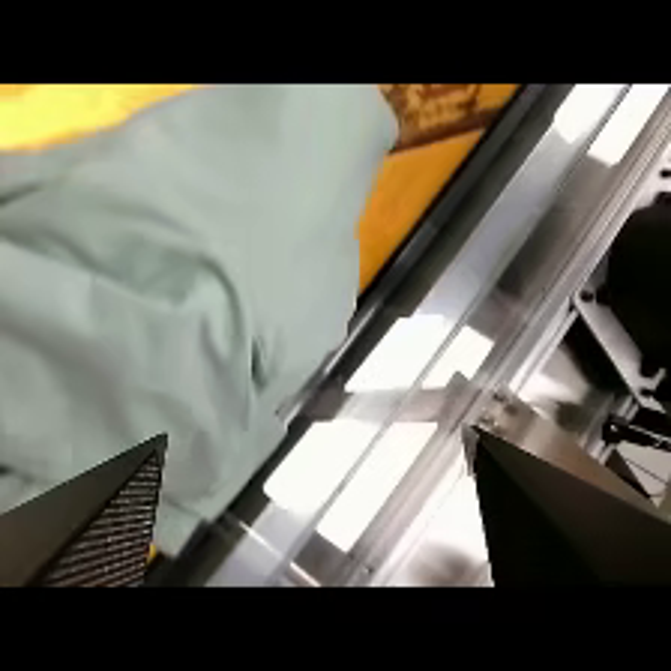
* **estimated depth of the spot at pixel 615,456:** 600mm
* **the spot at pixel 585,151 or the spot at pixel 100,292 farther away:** the spot at pixel 585,151
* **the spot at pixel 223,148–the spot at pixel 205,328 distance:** 93mm
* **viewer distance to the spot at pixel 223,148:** 366mm
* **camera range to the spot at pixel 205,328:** 380mm
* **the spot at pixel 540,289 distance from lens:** 528mm
